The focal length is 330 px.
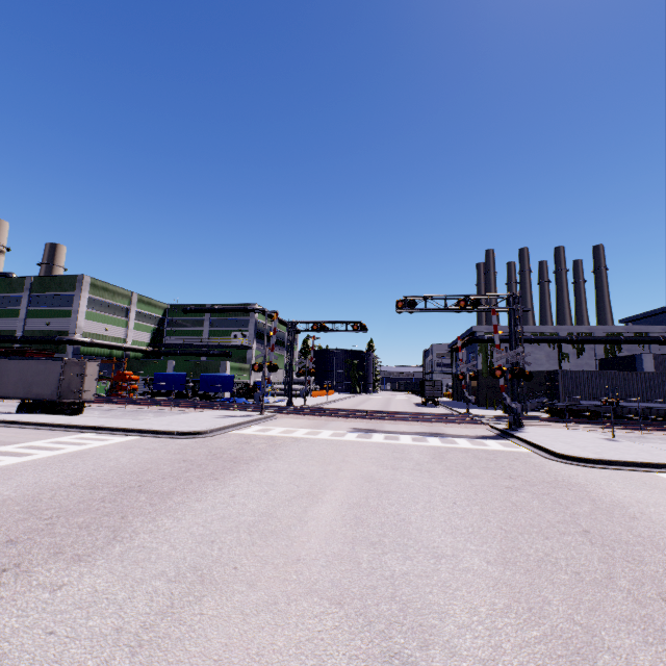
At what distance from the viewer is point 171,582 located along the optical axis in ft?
14.7

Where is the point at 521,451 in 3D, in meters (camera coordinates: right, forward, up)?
(8.41, 14.83, -5.26)

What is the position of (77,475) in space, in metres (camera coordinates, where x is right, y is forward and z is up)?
(-7.01, 9.13, -3.90)

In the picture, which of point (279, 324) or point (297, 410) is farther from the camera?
point (279, 324)

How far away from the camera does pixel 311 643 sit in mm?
3502

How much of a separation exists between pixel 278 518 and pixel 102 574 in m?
2.96

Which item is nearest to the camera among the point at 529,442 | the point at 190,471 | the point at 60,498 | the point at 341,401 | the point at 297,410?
the point at 60,498

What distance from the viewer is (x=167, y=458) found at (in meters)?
11.4

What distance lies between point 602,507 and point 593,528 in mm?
1702

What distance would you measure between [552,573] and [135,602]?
18.9 ft

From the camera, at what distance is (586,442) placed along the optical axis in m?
16.1

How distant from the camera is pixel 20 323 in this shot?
42.5 m

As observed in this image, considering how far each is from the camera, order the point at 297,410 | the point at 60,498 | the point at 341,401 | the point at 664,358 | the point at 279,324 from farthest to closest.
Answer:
the point at 279,324, the point at 341,401, the point at 664,358, the point at 297,410, the point at 60,498

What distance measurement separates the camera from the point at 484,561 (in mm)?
5277

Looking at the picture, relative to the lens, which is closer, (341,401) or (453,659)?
(453,659)

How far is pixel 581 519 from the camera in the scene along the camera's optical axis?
7121mm

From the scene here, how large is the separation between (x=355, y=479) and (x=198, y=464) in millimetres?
5073

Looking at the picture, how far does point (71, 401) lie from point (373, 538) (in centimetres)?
2440

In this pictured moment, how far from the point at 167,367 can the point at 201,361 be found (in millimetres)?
5301

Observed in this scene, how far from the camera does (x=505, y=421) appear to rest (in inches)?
982

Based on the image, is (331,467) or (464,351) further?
(464,351)

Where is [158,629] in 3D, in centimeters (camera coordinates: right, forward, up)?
(-190, 363, -323)

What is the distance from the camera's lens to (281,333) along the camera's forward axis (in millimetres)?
67438
